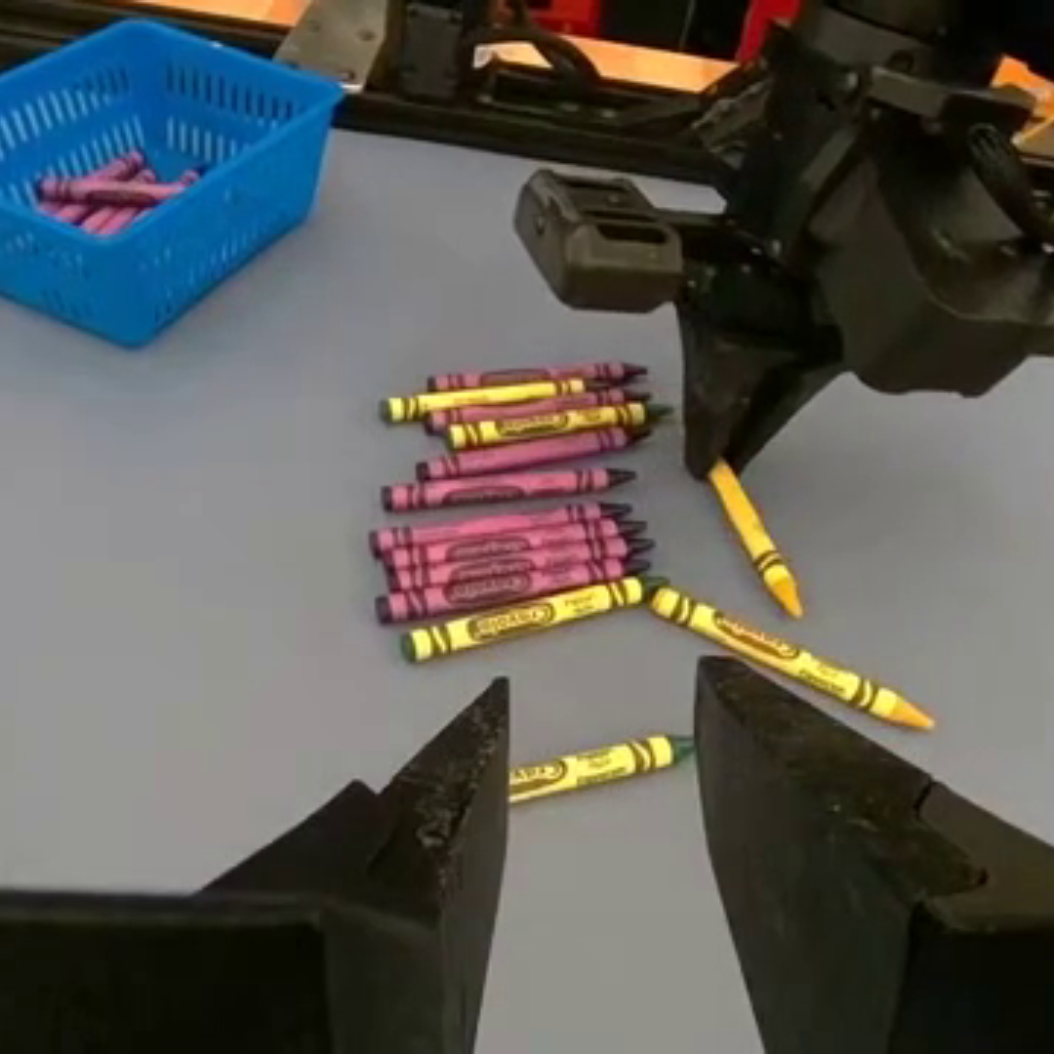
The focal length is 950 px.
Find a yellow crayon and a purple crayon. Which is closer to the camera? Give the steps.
Yellow crayon: pixel (856, 689), depth ≈ 28.8 cm
Purple crayon: pixel (584, 443), depth ≈ 34.9 cm
Depths: 28.8 < 34.9
Answer: yellow crayon
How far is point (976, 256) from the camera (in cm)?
24.0
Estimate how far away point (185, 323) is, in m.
0.372
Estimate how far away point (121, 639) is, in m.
0.275
